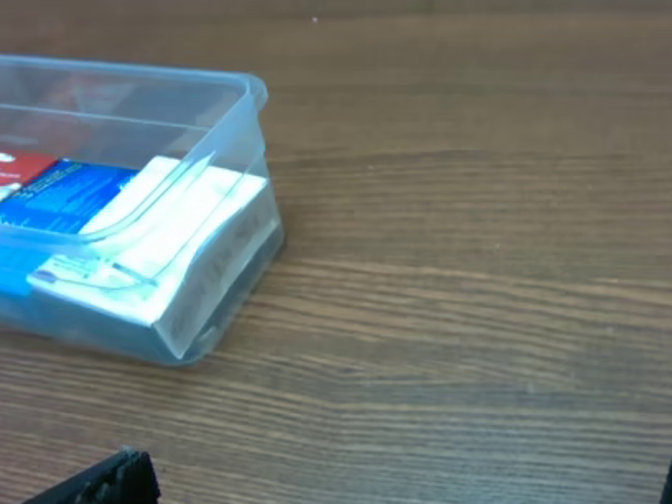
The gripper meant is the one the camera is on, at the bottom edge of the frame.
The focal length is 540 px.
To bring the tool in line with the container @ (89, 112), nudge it left.
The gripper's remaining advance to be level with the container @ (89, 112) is 26 centimetres.
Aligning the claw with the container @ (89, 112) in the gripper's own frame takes 19 centimetres left and 3 centimetres up.
